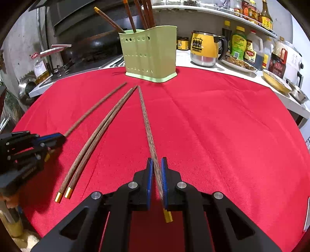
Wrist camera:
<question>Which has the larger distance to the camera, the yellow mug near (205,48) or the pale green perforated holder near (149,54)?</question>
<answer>yellow mug</answer>
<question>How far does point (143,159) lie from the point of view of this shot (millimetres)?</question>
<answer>139</answer>
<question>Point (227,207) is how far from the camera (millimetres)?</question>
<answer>51</answer>
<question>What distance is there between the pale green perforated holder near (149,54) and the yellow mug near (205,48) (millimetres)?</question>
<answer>221</answer>
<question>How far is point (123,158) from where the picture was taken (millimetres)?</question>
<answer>141</answer>
